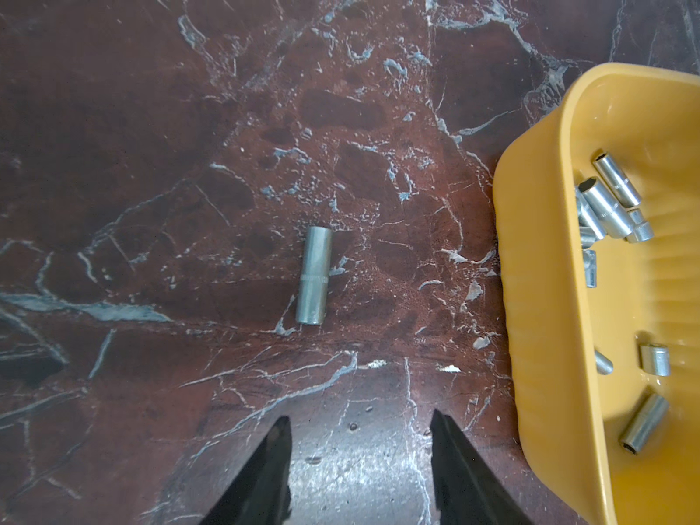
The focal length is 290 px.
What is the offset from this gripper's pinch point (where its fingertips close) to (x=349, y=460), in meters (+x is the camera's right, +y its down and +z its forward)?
(-0.005, 0.054, 0.069)

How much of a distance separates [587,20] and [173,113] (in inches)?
12.79

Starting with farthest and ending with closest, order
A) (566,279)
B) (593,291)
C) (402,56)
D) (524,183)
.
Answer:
(593,291) > (402,56) > (524,183) > (566,279)

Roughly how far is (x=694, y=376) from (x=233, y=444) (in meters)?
0.315

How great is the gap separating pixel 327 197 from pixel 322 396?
0.105 metres

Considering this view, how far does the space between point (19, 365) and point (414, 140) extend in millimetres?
225

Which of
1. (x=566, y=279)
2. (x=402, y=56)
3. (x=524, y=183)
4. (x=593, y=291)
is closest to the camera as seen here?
(x=566, y=279)

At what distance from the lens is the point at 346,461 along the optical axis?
0.164 meters

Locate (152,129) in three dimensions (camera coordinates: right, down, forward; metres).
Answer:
(-0.100, -0.063, 0.153)

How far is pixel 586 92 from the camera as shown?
149mm

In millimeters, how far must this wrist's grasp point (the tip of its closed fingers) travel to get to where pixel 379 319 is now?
83

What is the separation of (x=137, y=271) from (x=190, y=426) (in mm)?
75

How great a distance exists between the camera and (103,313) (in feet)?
0.469

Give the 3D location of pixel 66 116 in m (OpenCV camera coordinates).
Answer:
(-0.134, -0.065, 0.145)

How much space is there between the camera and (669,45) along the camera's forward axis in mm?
262

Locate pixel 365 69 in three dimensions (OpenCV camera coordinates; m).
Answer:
(0.010, -0.114, 0.184)

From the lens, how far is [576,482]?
0.459 ft

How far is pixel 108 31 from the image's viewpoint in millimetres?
152

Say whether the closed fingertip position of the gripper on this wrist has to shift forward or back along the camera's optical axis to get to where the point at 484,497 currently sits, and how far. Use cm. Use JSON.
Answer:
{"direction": "back", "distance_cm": 3.4}

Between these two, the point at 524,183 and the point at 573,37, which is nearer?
the point at 524,183

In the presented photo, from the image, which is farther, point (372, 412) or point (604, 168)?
point (604, 168)

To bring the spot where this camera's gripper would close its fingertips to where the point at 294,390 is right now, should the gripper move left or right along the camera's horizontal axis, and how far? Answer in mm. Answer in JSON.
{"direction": "left", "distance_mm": 34}

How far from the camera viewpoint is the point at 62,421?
13.7cm

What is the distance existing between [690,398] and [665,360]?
30 millimetres

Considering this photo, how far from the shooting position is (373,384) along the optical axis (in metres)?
0.171

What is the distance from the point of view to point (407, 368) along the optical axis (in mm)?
177

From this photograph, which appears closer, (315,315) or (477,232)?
(315,315)
